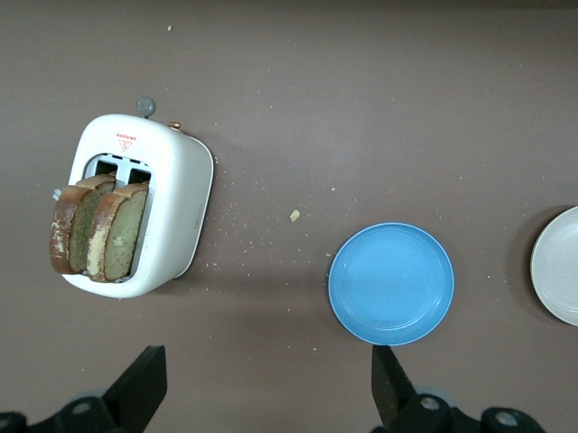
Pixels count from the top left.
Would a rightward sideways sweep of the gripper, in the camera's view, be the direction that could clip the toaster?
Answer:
no
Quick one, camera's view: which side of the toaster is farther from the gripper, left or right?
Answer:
left
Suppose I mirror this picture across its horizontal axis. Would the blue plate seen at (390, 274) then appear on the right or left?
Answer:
right
